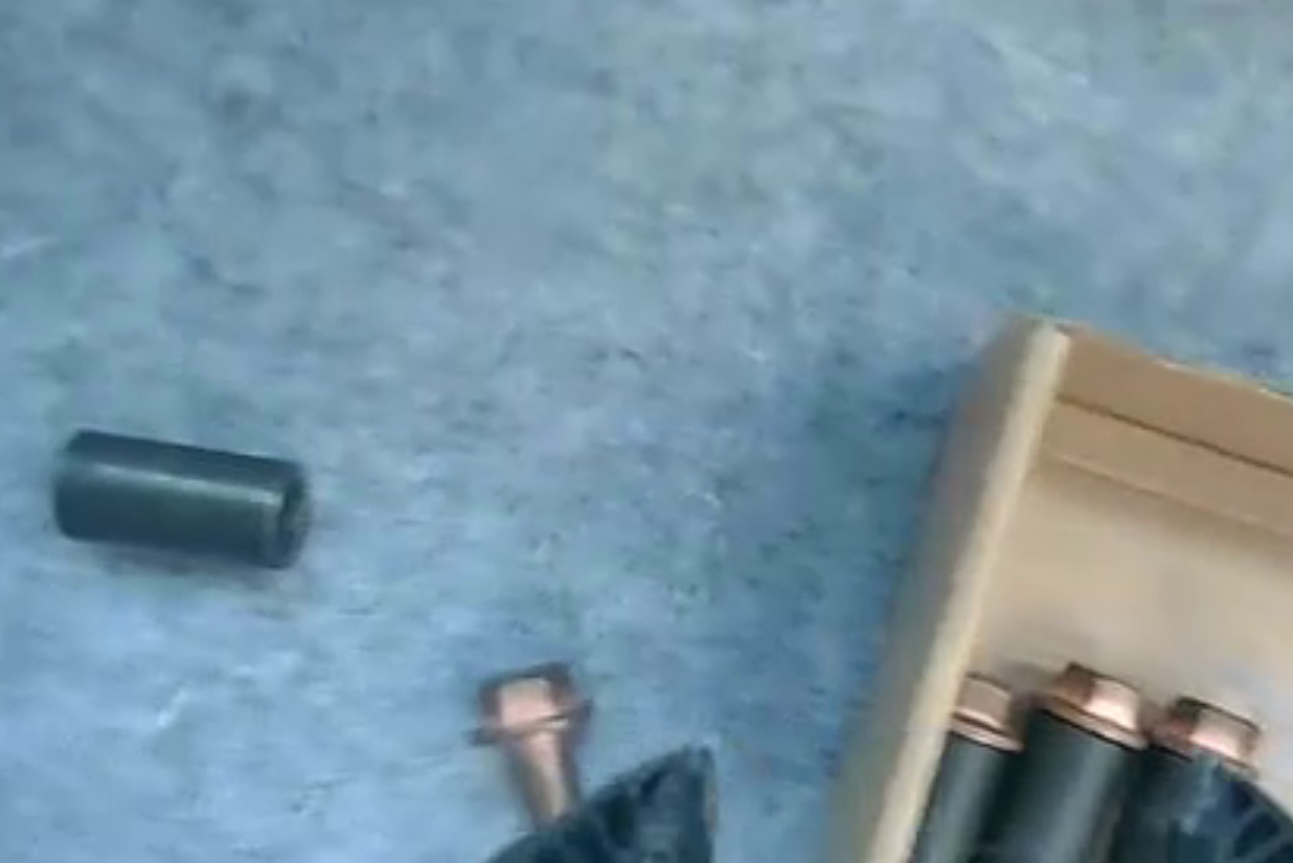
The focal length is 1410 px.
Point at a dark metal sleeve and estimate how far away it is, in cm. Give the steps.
Location: (123, 491)
Edge pixels: (174, 550), (189, 447)
Size in pixels = sqrt((189 - 174)^2 + (550 - 447)^2) = 104 px
Actual size ≈ 1.7 cm
Depth = focal length * actual size / size in pixels = 1410 * 1.7 / 104 = 23.0 cm
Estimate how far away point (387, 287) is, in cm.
24.2
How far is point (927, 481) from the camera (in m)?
0.251
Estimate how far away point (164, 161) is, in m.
0.239
